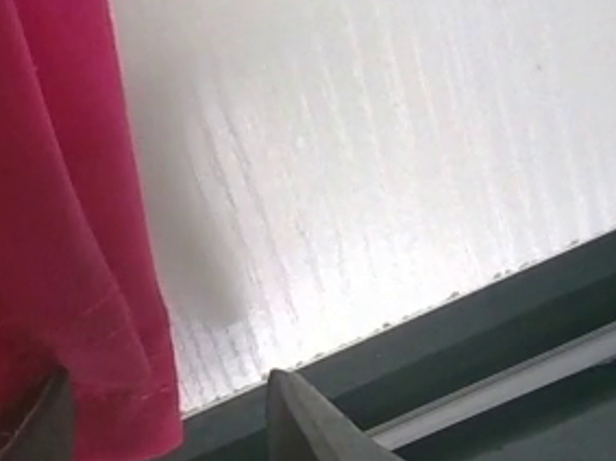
In this photo, of pixel x=590, y=257 and pixel x=3, y=53, the one closer to the camera is pixel x=3, y=53.
In camera coordinates, pixel x=497, y=83 has a depth of 156 mm.
Of pixel x=35, y=111 and pixel x=606, y=114, the camera is closer to pixel x=35, y=111.
The camera is separated from pixel x=595, y=9 by 156 mm.
In this image, the depth of pixel x=451, y=303 is roughly 173 mm.
